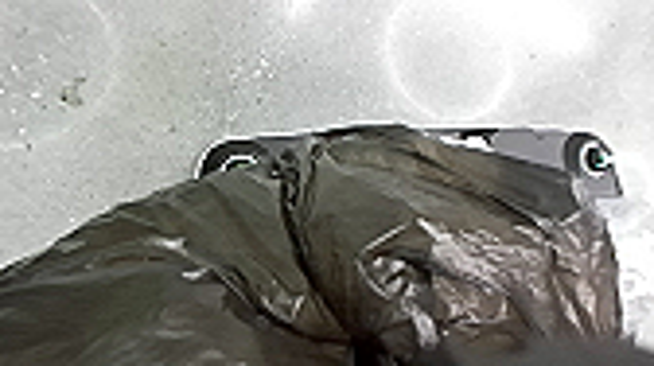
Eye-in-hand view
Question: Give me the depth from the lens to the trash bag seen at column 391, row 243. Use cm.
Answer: 11.7 cm

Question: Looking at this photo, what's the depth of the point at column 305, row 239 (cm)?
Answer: 12.8 cm

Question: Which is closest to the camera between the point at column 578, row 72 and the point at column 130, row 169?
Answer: The point at column 130, row 169

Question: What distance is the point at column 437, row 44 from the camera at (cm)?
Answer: 89.1 cm

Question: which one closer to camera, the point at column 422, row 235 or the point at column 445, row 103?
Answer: The point at column 422, row 235

